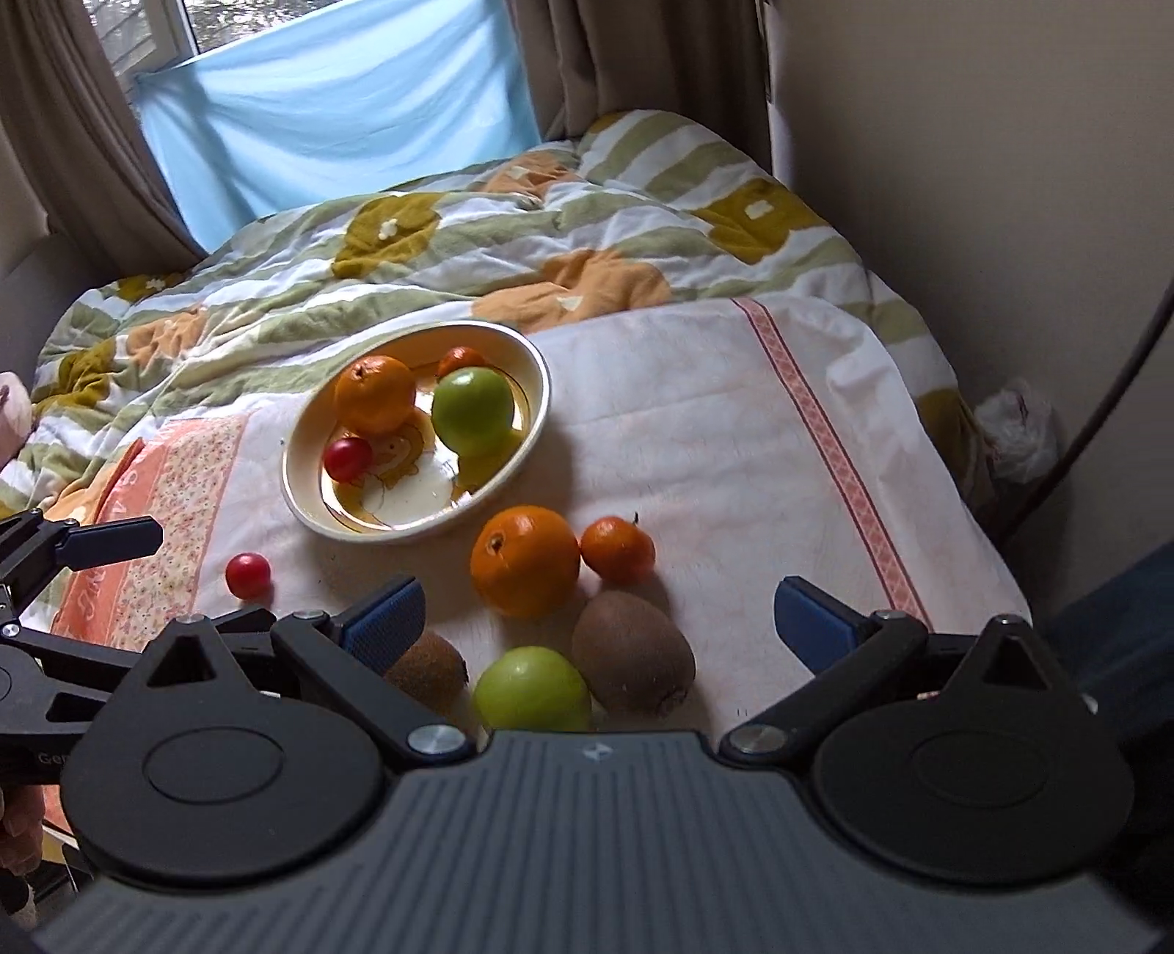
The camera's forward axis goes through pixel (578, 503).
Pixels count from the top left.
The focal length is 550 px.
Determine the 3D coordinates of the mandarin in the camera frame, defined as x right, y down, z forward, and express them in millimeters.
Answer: (13, 49, 271)
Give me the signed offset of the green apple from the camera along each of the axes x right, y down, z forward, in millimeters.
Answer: (-26, 101, 215)
